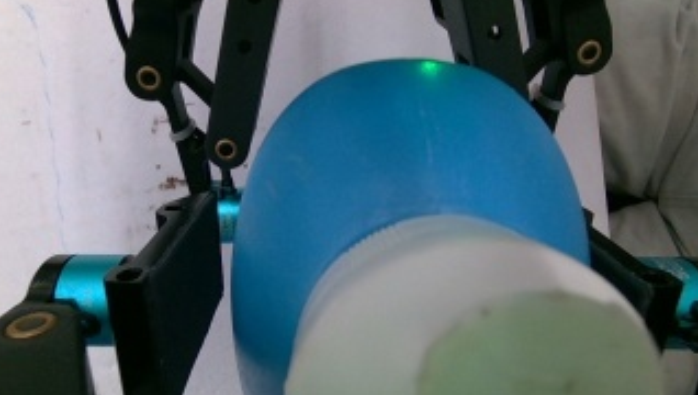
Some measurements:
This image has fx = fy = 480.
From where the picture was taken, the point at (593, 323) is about 5.1 centimeters away.
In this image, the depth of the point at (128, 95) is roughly 25.3 centimeters.
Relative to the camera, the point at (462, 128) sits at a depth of 7.6 centimeters.
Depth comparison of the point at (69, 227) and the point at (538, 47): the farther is the point at (69, 227).
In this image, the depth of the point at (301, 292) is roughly 7.0 centimeters.
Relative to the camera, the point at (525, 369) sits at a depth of 5.0 centimeters.
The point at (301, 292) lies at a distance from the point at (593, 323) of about 3.8 centimeters.
